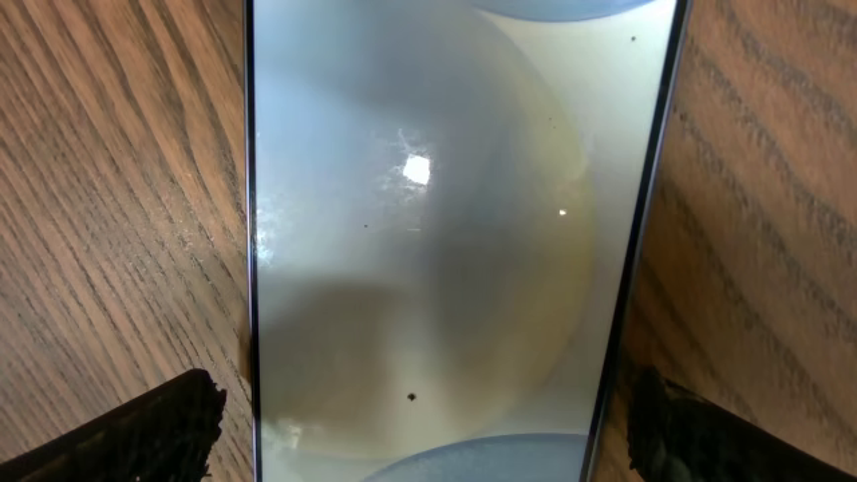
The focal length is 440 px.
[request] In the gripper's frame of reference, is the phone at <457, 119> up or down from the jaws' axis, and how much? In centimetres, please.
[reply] Up: 5.7 centimetres
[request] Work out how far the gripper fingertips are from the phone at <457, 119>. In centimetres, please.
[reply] About 5.8 centimetres
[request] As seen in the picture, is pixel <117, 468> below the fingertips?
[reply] Yes
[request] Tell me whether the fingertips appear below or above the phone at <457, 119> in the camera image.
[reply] Below
